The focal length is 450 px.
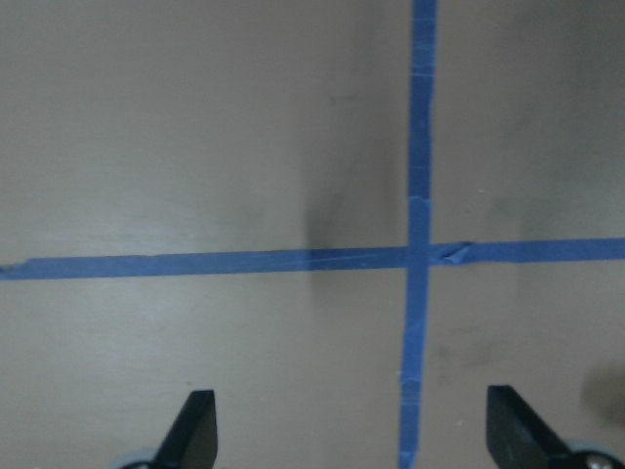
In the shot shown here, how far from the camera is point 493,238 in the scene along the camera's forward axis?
200 millimetres

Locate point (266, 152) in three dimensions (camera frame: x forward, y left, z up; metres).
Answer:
(0.191, 0.020, 0.035)

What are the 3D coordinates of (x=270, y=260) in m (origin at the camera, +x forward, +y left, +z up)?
(0.201, 0.019, -0.011)

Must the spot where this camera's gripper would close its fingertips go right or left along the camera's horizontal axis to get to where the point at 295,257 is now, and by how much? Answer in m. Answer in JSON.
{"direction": "left", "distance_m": 0.020}

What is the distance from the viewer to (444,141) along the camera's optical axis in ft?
0.622

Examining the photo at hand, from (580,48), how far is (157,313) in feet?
0.694

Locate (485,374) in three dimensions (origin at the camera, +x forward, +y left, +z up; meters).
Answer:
(0.215, -0.081, -0.065)

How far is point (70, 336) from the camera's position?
209 mm

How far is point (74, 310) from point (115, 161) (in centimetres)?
7.1

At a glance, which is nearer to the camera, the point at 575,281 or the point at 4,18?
the point at 4,18

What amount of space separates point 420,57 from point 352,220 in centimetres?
7.2

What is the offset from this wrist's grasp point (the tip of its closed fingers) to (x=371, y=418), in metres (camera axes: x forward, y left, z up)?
(0.059, -0.016, -0.030)

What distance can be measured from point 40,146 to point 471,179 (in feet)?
0.597

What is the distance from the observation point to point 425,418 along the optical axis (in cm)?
22.0

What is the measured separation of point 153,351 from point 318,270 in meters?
0.086

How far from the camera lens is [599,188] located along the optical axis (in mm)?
195

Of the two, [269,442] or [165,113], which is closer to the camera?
[165,113]

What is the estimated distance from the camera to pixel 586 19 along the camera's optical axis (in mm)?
179

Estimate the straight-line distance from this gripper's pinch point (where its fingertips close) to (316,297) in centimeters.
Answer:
5.5

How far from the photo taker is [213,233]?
198mm

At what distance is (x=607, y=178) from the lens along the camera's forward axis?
19.4 cm

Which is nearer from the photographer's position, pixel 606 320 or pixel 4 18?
pixel 4 18

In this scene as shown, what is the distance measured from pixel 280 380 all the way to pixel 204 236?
0.252ft

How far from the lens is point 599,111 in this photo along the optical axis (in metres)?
0.187

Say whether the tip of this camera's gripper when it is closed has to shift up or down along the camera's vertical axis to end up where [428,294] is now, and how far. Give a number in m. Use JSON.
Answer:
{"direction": "up", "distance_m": 0.032}
